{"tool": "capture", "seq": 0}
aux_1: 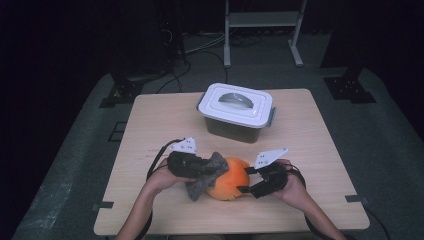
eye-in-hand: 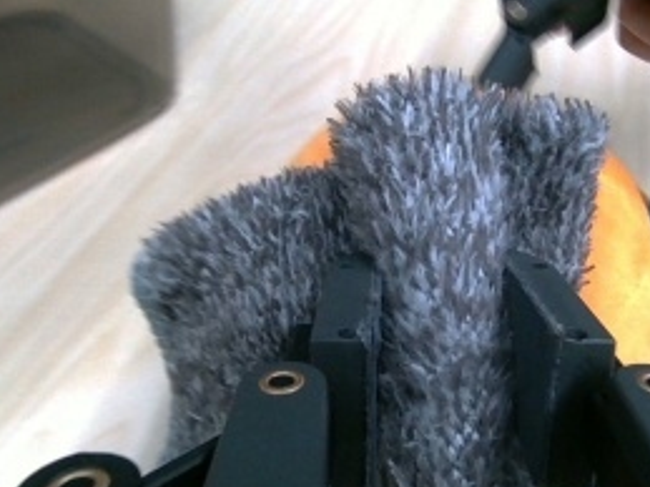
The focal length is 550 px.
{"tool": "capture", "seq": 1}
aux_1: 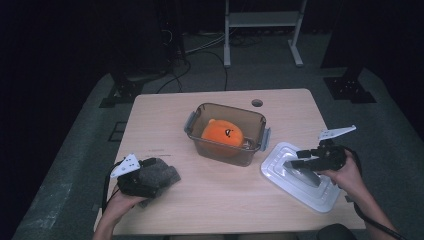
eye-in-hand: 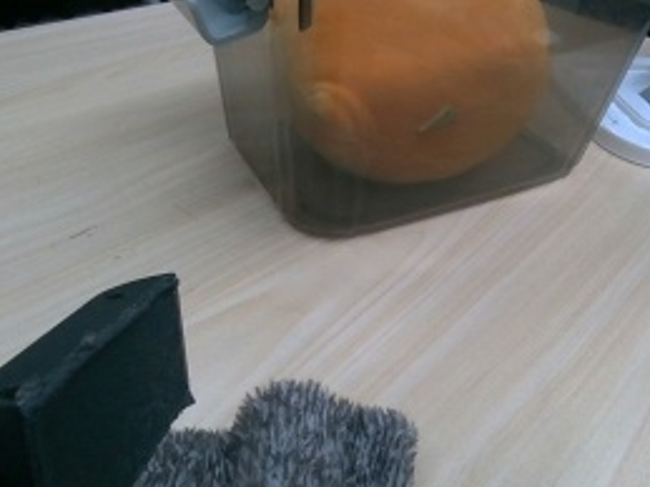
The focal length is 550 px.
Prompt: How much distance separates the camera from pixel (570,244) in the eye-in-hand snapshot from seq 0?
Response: 105 mm

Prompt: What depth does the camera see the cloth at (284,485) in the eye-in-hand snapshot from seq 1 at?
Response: 138 mm

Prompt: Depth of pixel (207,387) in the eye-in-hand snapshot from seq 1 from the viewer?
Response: 204 mm

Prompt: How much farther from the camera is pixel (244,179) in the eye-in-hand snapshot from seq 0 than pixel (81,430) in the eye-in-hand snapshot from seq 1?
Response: 195 mm

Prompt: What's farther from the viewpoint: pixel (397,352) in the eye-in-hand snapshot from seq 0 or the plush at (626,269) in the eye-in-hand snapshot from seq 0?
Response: The plush at (626,269) in the eye-in-hand snapshot from seq 0

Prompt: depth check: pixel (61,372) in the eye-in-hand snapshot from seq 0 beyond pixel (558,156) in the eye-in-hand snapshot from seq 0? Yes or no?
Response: Yes

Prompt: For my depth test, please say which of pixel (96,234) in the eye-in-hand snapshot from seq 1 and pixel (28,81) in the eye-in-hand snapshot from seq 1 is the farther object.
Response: Pixel (28,81) in the eye-in-hand snapshot from seq 1

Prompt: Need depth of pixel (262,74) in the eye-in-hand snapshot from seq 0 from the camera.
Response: 315 mm

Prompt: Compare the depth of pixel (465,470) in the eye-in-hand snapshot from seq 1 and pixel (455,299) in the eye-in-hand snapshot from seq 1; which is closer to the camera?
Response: Pixel (465,470) in the eye-in-hand snapshot from seq 1

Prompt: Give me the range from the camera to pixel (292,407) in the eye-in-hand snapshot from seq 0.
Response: 66 mm

